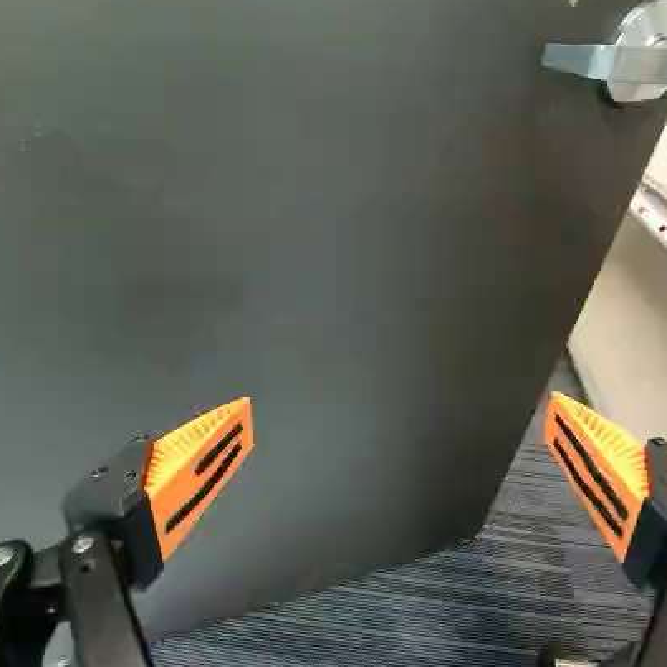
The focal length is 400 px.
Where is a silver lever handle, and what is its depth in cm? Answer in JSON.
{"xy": [649, 57], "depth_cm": 29.6}
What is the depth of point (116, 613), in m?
0.089
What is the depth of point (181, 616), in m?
0.735
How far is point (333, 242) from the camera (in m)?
0.382
